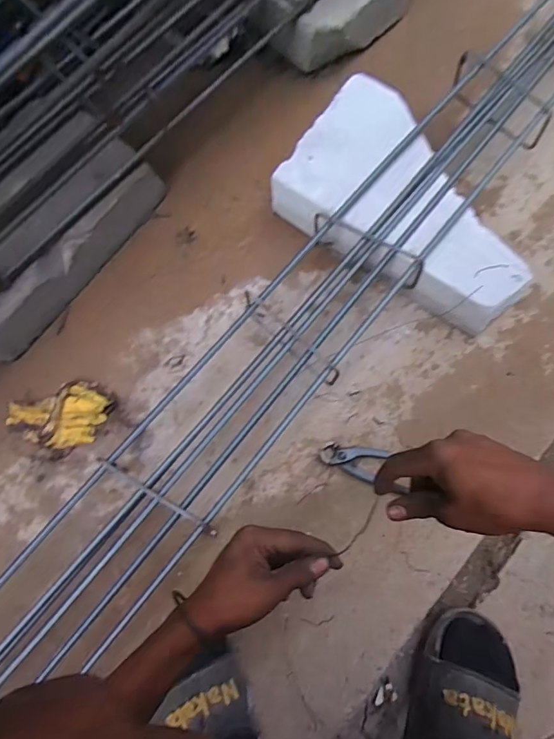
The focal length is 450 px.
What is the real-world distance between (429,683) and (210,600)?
1.024ft

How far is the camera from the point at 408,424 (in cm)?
59.9

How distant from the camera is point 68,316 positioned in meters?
0.666

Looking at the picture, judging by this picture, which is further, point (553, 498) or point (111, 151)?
point (111, 151)

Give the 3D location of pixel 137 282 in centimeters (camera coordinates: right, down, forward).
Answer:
(-19.9, -11.9, 67.2)

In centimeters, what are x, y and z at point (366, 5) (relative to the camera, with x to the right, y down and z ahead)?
(13.1, -52.0, 73.0)

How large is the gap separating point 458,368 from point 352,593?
330mm

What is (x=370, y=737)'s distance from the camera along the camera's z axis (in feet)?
1.611

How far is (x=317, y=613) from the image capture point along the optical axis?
525 mm

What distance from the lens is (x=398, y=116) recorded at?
0.657m

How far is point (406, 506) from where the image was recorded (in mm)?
362

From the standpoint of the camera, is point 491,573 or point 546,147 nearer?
point 491,573

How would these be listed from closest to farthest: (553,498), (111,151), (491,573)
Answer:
(553,498) < (491,573) < (111,151)

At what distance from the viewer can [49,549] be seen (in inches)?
22.59

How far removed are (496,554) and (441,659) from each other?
0.152 m

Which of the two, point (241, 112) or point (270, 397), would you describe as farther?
point (241, 112)

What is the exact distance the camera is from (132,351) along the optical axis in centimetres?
63.9

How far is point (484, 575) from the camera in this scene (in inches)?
21.50

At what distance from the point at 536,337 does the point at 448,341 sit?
4.80 inches

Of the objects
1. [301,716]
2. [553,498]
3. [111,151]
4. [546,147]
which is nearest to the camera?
[553,498]

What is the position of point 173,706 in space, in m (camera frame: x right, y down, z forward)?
(-0.114, 0.370, 0.456)

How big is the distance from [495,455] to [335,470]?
0.966ft

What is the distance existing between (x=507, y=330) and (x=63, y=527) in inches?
25.83
